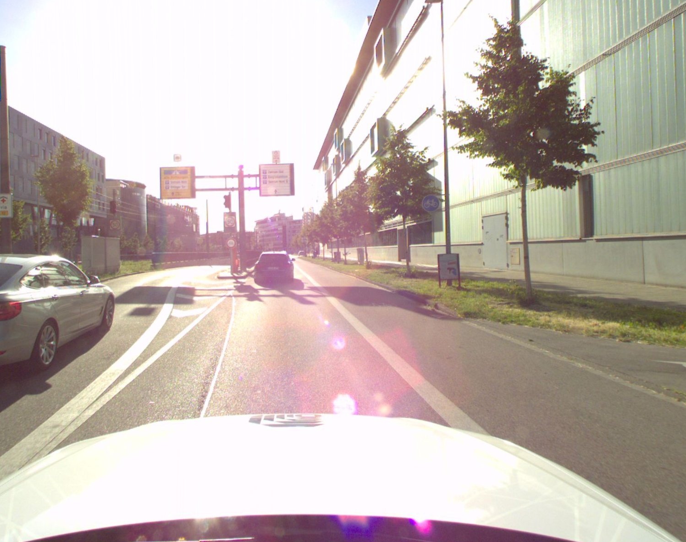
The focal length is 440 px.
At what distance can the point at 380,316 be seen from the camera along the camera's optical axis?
10416 millimetres

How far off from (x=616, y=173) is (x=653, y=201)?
1.70 m

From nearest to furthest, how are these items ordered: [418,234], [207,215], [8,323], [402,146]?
[8,323]
[402,146]
[418,234]
[207,215]

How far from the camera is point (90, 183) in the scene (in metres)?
19.8

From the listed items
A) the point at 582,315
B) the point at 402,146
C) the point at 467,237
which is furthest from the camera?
the point at 467,237

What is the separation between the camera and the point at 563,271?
18584mm

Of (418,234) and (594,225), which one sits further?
(418,234)

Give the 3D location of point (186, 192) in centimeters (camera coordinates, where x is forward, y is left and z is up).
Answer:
(3019, 1132, 550)

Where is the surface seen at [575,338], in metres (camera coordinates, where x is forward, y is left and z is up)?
(7.98, -3.68, -1.06)

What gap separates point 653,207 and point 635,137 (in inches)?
87.1

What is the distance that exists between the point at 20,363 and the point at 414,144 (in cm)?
1834

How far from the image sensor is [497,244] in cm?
2350

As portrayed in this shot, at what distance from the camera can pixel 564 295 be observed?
12.4 metres

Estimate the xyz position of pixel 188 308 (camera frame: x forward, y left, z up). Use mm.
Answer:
(11019, 4028, -960)

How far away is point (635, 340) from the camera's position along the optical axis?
7599mm

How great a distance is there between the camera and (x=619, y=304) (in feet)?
34.5

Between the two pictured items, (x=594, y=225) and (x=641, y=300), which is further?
(x=594, y=225)

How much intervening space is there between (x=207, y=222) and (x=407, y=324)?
63.2m

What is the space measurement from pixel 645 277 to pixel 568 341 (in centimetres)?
883

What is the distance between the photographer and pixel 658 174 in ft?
46.5

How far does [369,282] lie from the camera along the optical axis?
67.8 ft

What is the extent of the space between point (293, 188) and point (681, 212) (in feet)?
73.1

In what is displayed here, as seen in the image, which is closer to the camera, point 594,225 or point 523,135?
point 523,135
